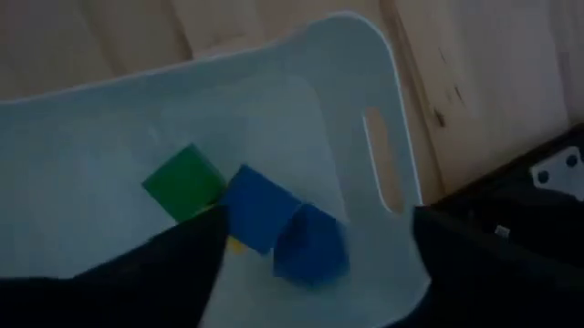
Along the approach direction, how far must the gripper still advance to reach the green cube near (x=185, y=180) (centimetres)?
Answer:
Still 4.9 cm.
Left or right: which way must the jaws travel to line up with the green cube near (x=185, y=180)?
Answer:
Pretty sure it's left.
